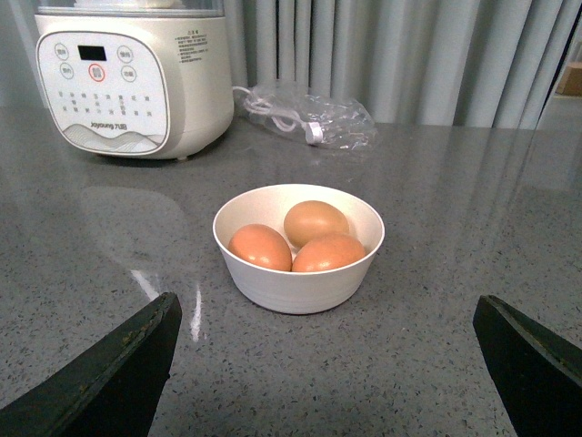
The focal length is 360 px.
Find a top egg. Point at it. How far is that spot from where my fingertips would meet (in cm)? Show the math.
Where the fingertips would meet: at (320, 304), depth ≈ 10.0 cm
Top egg: at (312, 218), depth ≈ 27.2 cm
Ahead = object depth − fingertip depth = 27.2 − 10.0 = 17.2 cm
Right of the fingertips ≈ 0.8 cm
Down from the fingertips ≈ -2.5 cm
Straight-line distance = √(ahead² + right² + down²) = √(17.2² + 0.8² + (-2.5)²) = 17.4 cm
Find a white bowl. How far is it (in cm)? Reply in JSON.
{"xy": [284, 291], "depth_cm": 21.7}
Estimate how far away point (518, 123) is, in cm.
64.6
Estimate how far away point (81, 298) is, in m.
0.250
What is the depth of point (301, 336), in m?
0.225
